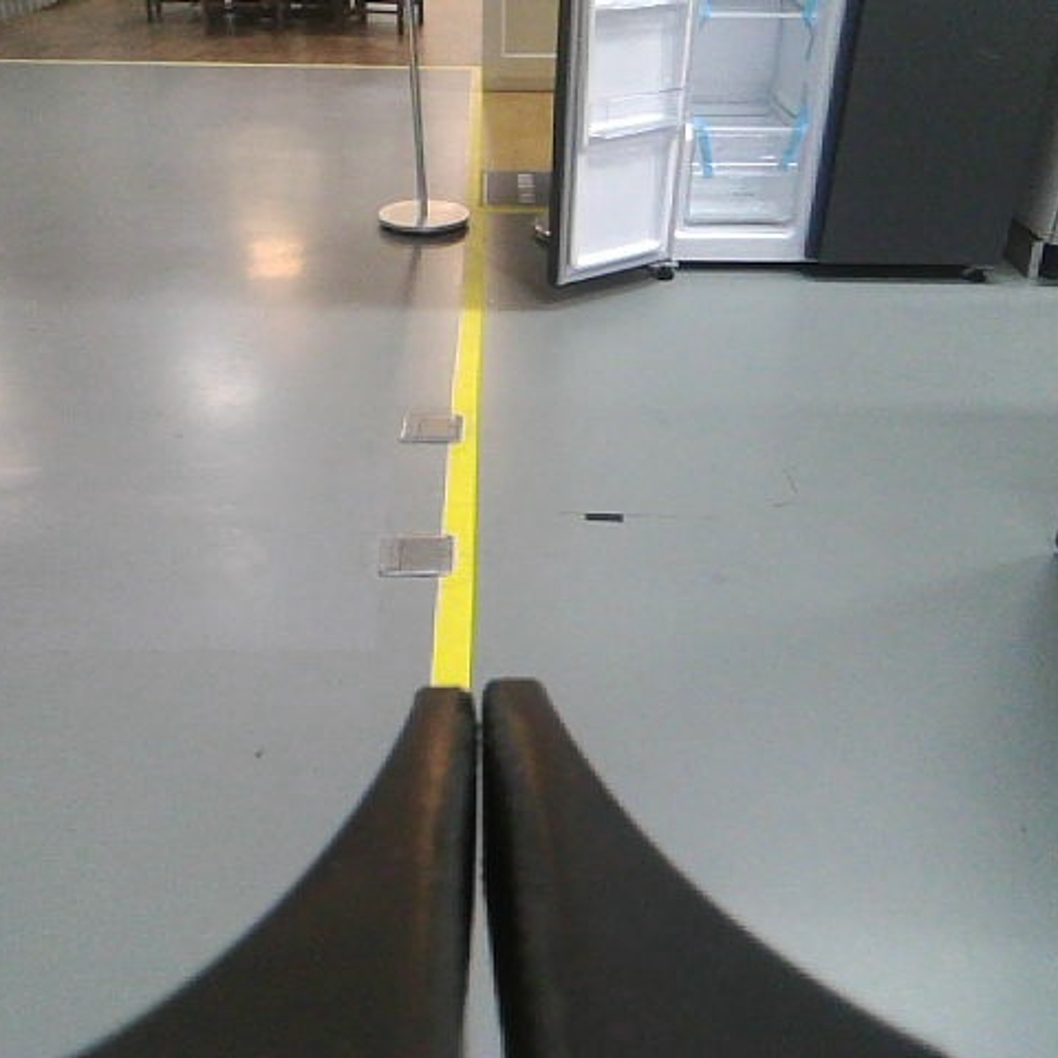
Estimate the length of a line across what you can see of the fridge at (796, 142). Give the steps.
Real span ≈ 117.1 cm
Opposite edges: (554, 142), (1030, 142)
Span in pixels = 1030 - 554 = 476 px
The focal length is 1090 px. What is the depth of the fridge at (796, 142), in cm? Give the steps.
Depth = focal length · real span / span in pixels = 1090 · 117.1 / 476 = 268.1 cm
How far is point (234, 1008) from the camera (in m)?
0.063
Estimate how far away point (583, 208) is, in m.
2.571
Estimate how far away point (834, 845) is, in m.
1.230
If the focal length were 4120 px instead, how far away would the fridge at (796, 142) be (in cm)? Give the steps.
Depth = focal length · real span / span in pixels = 4120 · 117.1 / 476 = 1013.6 cm
